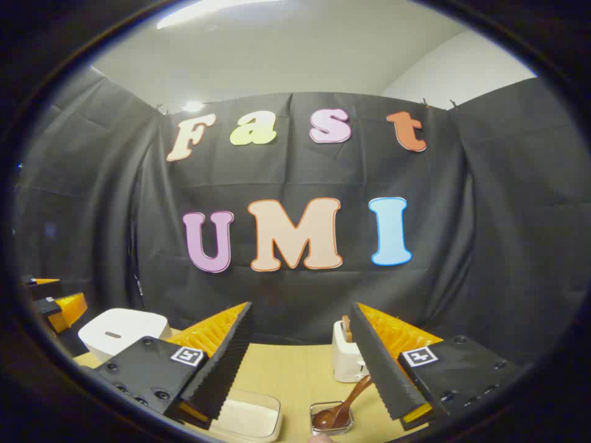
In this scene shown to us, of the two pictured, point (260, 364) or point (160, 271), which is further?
point (160, 271)

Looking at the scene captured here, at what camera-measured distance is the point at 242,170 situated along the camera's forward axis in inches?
33.63

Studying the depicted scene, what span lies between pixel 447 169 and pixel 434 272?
607 mm

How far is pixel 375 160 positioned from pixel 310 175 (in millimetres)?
325

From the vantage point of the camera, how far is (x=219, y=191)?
842 millimetres

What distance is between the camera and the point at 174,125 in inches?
31.21

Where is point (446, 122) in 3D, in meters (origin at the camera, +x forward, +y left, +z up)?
(0.872, -0.997, 0.775)

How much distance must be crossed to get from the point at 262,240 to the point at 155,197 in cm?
58.1

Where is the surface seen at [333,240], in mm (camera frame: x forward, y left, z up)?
(787, -153, -86)

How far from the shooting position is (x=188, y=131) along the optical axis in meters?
0.812

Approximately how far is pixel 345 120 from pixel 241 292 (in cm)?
110.4

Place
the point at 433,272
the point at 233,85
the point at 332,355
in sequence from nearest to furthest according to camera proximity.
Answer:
the point at 332,355 < the point at 433,272 < the point at 233,85

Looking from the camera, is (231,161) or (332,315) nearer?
(332,315)

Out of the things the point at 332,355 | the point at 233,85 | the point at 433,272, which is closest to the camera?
the point at 332,355

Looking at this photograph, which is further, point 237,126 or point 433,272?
point 237,126

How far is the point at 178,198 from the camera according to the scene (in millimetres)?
808

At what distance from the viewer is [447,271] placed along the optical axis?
0.660 meters

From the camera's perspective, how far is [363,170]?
0.840 metres

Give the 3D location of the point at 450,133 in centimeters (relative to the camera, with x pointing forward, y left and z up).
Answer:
(82.5, -94.4, 63.5)

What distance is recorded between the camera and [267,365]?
0.483 metres

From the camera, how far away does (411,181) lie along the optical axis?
80.7cm

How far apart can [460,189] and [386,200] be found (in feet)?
1.479

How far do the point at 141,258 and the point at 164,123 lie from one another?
82.0 cm
